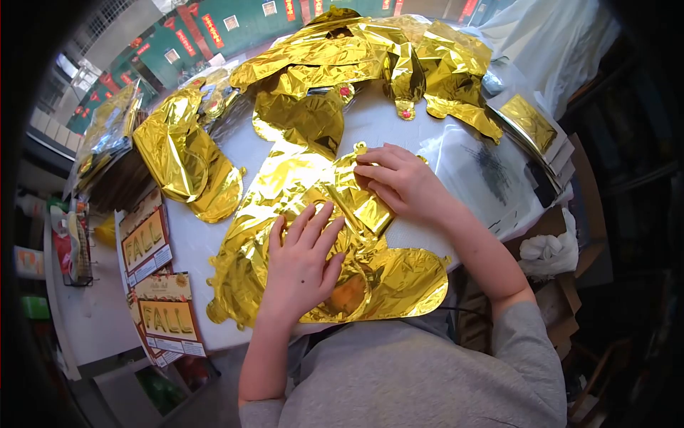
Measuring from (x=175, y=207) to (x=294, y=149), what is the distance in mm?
262

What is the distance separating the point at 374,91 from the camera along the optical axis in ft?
1.215

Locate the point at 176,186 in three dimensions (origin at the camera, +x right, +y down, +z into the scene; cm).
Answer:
(-30.4, -7.2, 29.4)

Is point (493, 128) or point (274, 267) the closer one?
point (274, 267)

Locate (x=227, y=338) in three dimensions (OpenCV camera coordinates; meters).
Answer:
(-0.212, 0.192, 0.303)

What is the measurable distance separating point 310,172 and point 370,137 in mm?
120

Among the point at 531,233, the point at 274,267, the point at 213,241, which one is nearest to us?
the point at 274,267

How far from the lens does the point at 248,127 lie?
13.59 inches

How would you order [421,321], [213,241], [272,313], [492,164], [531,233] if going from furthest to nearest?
[531,233] > [421,321] > [492,164] > [213,241] > [272,313]

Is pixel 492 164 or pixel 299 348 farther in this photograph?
pixel 299 348

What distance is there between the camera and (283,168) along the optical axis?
0.340m

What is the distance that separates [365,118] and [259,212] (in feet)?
0.813

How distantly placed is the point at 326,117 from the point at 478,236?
0.298 meters

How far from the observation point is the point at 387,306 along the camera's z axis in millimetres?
319

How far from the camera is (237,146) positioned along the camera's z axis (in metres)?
0.346

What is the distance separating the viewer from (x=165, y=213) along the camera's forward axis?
1.037 feet

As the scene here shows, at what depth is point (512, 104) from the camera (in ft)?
1.129

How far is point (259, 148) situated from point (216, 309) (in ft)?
0.957

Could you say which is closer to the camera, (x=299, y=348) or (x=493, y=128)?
(x=493, y=128)

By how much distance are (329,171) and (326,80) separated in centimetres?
16.2

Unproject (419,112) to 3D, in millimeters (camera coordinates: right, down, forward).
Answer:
(136, -221, 367)

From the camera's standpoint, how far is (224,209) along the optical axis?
32.7 cm

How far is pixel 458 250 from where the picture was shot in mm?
311
